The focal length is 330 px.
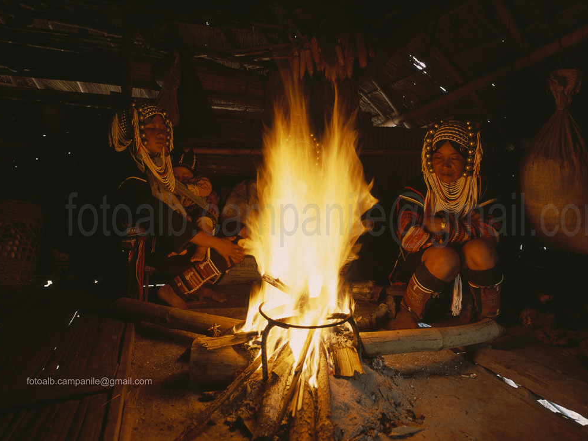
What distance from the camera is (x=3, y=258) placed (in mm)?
3555

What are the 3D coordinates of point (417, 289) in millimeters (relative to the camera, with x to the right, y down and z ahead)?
(1169, 657, 3154)

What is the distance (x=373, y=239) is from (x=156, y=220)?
10.3 feet

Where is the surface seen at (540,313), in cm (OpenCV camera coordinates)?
(250, 94, 336)

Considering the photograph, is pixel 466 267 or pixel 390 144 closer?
pixel 466 267

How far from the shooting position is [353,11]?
352cm

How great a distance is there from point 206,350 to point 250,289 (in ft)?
7.50

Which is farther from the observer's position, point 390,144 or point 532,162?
point 390,144

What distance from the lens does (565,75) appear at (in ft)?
9.89

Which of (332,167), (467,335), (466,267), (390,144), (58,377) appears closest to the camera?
(58,377)

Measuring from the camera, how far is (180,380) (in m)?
2.38

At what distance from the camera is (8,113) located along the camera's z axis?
446cm

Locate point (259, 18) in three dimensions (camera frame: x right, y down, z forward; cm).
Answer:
(-39, -231, 382)

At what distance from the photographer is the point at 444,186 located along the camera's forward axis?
3.36 m

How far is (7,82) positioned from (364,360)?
6511 mm

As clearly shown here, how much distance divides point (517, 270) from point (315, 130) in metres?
3.24

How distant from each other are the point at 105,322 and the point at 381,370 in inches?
96.7

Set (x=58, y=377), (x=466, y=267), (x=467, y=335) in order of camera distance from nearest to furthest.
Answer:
1. (x=58, y=377)
2. (x=467, y=335)
3. (x=466, y=267)

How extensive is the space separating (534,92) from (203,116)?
4373 mm

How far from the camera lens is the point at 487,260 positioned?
117 inches

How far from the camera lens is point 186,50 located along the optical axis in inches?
173

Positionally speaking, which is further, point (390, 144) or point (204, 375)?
point (390, 144)

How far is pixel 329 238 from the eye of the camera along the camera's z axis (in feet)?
10.9
